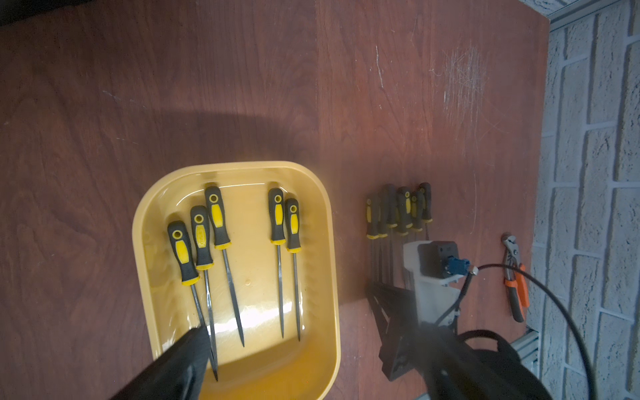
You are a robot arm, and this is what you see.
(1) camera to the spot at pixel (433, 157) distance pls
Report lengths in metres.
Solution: Estimated at 0.380 m.
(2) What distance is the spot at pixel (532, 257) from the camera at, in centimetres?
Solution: Estimated at 59.9 cm.
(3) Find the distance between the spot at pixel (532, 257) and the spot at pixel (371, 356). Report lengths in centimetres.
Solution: 56.1 cm
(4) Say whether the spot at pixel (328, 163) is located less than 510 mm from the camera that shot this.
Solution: Yes
